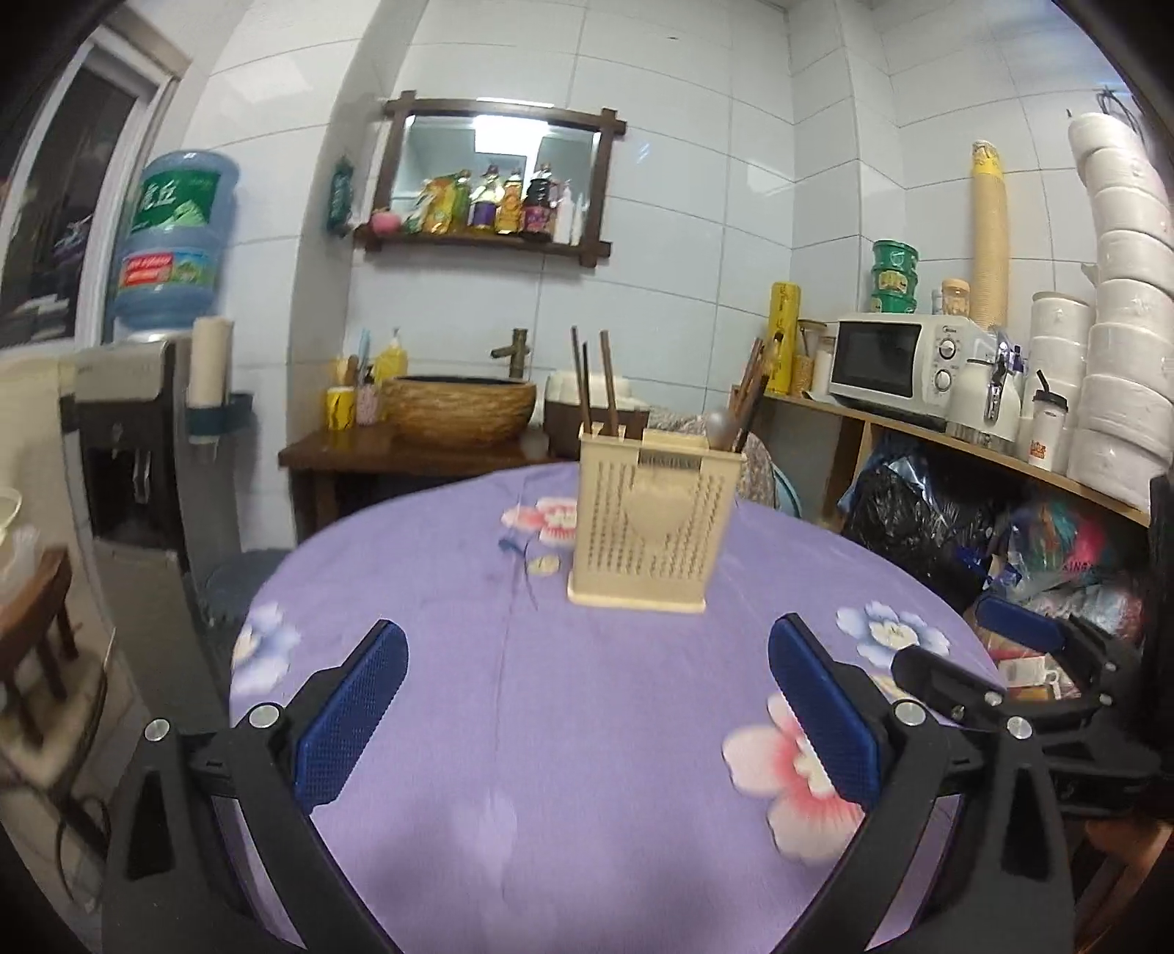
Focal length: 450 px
Input: camera-relative depth of the microwave at (890,362) versus the utensil holder at (658,494): farther or closer? Format: JSON
Output: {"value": "farther"}
Input: In this wrist-camera image, is the woven basin at (430,409) closer to the camera than the utensil holder at (658,494) or farther from it? Format: JSON
Output: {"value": "farther"}
Input: Where the woven basin at (430,409) is the reference, is the utensil holder at (658,494) right or left of it in the photo? Format: JSON
Output: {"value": "right"}
Input: Considering only horizontal position, should the microwave at (890,362) be moved right or left to be centred in the frame? Format: JSON
Output: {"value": "left"}
Input: Is the width of the utensil holder at (658,494) small enough for fingers that open to 10 inches? Format: JSON
Output: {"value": true}
